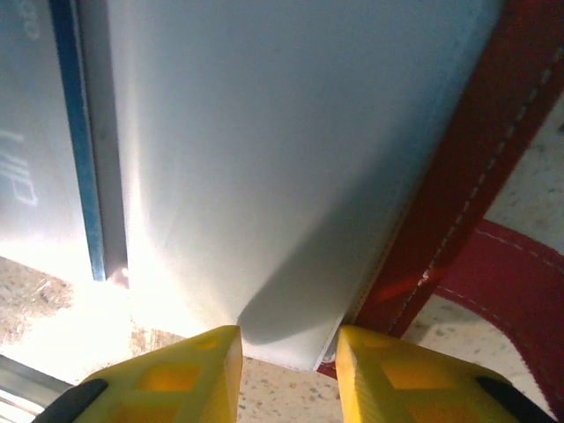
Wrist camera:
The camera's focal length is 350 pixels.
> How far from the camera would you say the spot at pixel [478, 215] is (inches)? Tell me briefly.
The distance between the lens and the spot at pixel [478, 215] is 2.7 inches.
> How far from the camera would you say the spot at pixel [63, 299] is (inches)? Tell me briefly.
The distance between the lens and the spot at pixel [63, 299] is 5.2 inches.
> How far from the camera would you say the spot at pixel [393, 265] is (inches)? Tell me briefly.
The distance between the lens and the spot at pixel [393, 265] is 3.0 inches.
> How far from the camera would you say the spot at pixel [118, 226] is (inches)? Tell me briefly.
The distance between the lens and the spot at pixel [118, 226] is 3.6 inches.
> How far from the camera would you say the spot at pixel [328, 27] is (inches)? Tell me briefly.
The distance between the lens and the spot at pixel [328, 27] is 2.1 inches.
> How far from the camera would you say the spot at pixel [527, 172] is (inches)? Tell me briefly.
The distance between the lens and the spot at pixel [527, 172] is 2.5 inches.
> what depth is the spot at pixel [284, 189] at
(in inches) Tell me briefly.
The spot at pixel [284, 189] appears at a camera distance of 2.7 inches.
